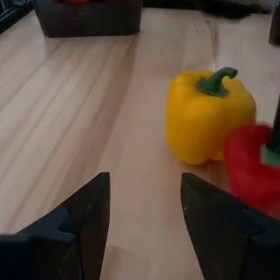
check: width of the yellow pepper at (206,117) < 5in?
Yes
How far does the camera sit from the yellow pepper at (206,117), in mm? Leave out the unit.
191
